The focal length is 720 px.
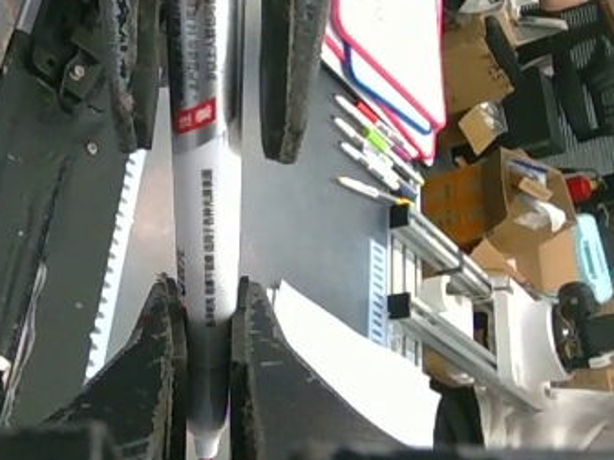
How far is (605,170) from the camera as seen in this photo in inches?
153.07

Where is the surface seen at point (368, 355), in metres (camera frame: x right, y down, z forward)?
(0.060, 0.127, 0.750)

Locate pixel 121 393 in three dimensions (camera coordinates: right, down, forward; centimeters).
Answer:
(-2.3, 2.0, 8.7)

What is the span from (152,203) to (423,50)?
605 millimetres

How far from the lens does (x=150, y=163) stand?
0.540 m

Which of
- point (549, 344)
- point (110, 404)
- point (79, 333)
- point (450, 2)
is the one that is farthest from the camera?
point (450, 2)

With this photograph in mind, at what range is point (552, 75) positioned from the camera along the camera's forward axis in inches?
150.35

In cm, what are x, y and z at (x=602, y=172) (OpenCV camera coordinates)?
(151.4, -30.4, 388.8)

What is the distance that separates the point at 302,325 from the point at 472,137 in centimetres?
239.6

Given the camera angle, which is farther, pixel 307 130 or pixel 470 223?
pixel 470 223

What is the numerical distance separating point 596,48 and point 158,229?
3724 mm

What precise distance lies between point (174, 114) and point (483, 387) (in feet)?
3.111

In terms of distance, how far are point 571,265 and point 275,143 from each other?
7.668 ft

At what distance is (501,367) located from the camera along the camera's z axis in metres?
0.972

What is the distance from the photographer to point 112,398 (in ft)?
0.278

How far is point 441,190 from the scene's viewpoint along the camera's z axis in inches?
93.06

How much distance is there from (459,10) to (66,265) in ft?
4.442

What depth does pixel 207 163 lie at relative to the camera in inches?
3.98

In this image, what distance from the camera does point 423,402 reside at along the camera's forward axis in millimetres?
829

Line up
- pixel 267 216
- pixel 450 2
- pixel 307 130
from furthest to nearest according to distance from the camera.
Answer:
pixel 450 2
pixel 307 130
pixel 267 216

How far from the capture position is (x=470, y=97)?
2.991 m

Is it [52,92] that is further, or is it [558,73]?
[558,73]
